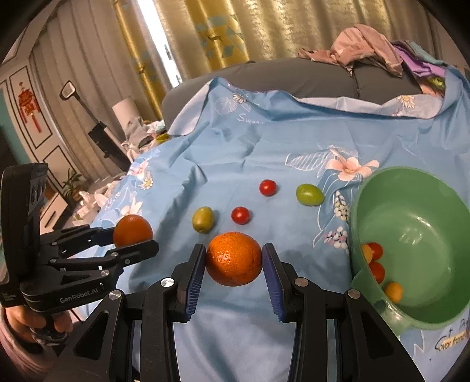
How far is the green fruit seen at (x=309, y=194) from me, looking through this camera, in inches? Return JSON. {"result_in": 10.0}
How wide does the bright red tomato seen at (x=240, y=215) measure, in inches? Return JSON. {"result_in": 1.1}
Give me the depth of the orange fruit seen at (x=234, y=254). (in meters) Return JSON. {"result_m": 0.110}
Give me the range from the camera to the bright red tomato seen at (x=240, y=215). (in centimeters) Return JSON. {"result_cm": 26.9}
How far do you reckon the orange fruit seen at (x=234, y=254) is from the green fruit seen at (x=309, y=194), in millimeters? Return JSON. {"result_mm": 187}
